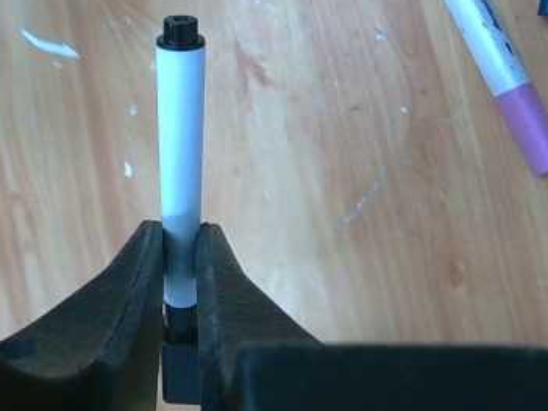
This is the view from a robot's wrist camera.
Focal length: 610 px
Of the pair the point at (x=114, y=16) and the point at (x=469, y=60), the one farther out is the point at (x=114, y=16).
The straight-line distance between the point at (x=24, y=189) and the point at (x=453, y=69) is 19.8 cm.
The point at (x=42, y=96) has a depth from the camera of 27.4 cm.
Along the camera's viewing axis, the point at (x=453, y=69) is 22.8 cm out.
